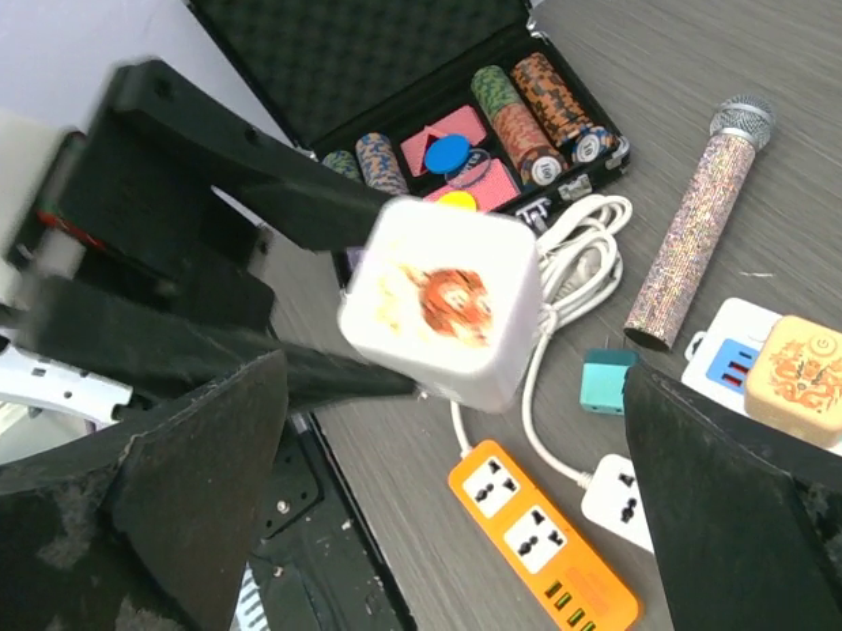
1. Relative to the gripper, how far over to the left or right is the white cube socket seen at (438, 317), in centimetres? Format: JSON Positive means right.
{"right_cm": -0.5}
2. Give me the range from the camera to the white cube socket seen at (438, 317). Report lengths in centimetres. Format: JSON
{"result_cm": 18.7}
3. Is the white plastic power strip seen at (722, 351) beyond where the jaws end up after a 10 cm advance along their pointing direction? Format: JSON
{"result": true}
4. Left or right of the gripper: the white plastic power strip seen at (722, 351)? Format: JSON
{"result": "right"}
